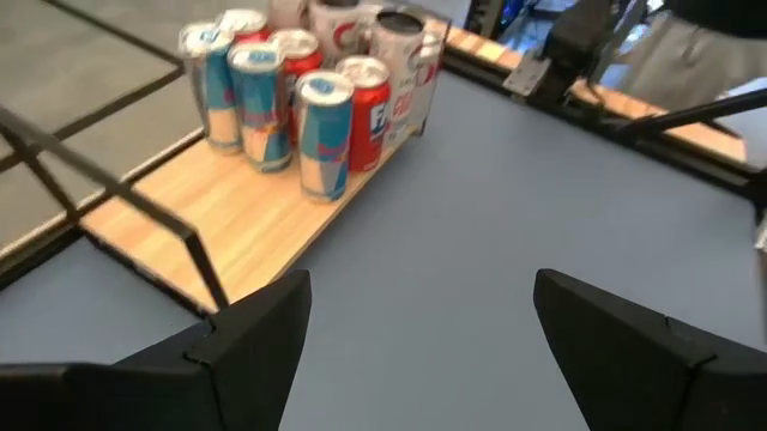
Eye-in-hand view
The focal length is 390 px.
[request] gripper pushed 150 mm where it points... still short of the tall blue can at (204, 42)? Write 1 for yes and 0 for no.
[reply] 1
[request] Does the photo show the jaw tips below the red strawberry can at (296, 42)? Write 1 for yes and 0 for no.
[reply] 1
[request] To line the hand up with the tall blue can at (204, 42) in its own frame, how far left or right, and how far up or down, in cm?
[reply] 19.3 left and 9.1 up
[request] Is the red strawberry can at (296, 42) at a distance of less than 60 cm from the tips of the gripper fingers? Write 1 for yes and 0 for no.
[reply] 1
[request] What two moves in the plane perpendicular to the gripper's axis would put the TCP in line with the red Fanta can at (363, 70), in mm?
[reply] 35 left and 64 up
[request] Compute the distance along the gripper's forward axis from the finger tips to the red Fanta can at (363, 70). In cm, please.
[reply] 32.4
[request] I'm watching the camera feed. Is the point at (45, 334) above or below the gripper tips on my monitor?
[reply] below
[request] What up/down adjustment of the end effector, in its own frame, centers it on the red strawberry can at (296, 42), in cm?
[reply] 9.2 up
